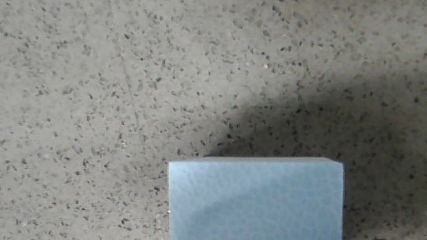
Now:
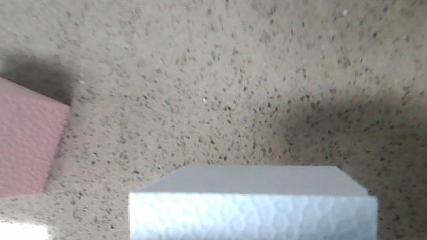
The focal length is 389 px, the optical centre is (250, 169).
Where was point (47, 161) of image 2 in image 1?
out of view
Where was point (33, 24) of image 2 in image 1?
out of view
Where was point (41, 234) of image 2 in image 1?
out of view
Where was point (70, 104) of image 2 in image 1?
out of view
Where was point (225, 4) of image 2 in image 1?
out of view
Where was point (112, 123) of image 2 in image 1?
out of view
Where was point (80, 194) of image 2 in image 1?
out of view
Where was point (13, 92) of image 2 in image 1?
out of view
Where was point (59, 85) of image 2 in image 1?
out of view
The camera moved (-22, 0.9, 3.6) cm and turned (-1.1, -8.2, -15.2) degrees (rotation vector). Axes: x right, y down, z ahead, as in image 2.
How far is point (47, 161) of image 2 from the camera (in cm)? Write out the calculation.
Match in image 1: out of view, so can't triangulate
Estimated depth ≈ 24.6 cm
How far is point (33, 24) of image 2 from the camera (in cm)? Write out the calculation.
Match in image 1: out of view, so can't triangulate
Estimated depth ≈ 25.3 cm
